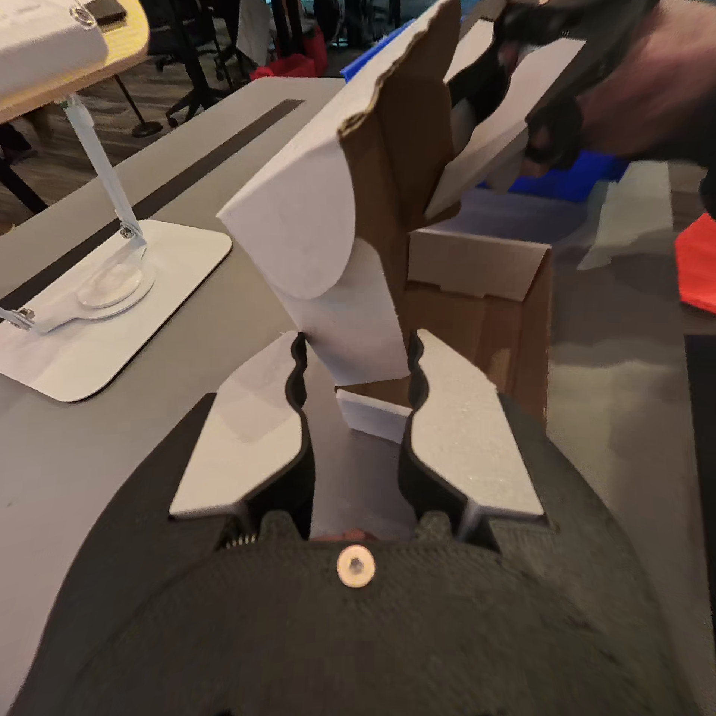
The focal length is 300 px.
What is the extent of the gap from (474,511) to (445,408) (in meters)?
0.030

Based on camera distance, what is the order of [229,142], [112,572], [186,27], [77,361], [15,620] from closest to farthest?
[112,572]
[15,620]
[77,361]
[229,142]
[186,27]

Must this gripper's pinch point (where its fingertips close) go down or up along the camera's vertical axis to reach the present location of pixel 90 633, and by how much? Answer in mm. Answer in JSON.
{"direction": "down", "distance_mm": 52}

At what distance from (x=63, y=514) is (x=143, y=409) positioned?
3.07 inches

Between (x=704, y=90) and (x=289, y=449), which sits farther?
(x=704, y=90)

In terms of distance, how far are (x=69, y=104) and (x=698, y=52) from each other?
0.411 metres

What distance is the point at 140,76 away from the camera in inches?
132.76

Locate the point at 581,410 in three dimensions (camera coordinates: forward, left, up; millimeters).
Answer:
(202, -151, -35)

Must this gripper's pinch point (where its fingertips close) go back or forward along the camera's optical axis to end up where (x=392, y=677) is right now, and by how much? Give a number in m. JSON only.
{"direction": "back", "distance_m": 0.104}

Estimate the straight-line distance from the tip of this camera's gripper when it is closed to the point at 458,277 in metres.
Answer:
0.155

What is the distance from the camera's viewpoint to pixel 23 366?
26.9 centimetres

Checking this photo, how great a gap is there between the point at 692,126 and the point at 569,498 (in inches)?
11.15

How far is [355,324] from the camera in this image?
114 millimetres

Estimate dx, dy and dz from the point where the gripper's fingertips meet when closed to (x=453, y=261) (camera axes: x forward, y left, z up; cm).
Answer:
(10.4, -7.8, 6.9)

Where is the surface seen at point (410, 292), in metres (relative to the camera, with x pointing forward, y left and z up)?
(0.275, -0.048, 0.060)

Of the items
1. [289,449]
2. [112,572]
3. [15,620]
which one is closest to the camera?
[112,572]

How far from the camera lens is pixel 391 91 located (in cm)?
11.2

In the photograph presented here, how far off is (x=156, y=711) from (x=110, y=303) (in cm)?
35.0

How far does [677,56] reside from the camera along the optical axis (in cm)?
16.8

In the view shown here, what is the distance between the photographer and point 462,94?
0.619 feet

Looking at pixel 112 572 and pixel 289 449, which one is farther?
pixel 289 449

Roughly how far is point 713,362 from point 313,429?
0.955 ft

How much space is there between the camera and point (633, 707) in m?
0.036

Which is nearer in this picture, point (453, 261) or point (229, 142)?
point (453, 261)

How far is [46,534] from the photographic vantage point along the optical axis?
193 millimetres

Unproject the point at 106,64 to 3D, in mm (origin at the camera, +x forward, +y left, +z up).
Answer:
(223, 186, 218)

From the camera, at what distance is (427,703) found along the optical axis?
0.037m
